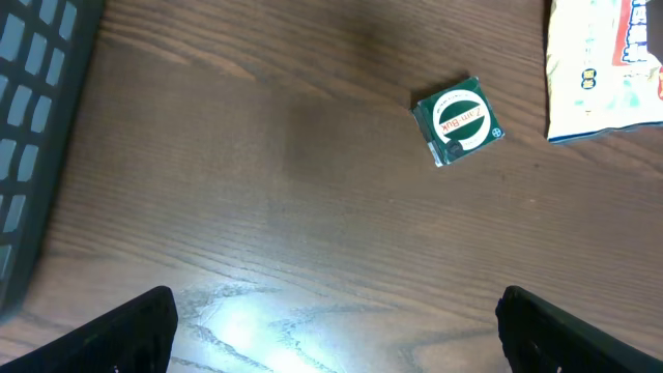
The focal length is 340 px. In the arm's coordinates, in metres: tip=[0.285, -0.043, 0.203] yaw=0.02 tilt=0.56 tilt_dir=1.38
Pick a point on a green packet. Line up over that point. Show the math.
Green packet: pixel (457, 120)
Where the gripper would land: (301, 245)
Offset right in the image ≈ 0.137 m
Offset up in the image ≈ 0.114 m
Image right, in the arm's axes = (cos(yaw), sin(yaw)) = (cos(0.02), sin(0.02)) = (1.000, 0.020)
Image up, in the arm's axes = (-sin(yaw), cos(yaw)) = (-0.020, 1.000)
Move = offset right × image right + offset up × image up = 0.137 × (1.000, 0.020) + 0.114 × (-0.020, 1.000) = (0.135, 0.117) m
Target = tip + move = (0.285, -0.043) + (0.135, 0.117) = (0.420, 0.074) m
Distance to move = √(0.135² + 0.117²) = 0.179 m
Already lined up (within 0.02 m)? 0.179 ≥ 0.02, so no
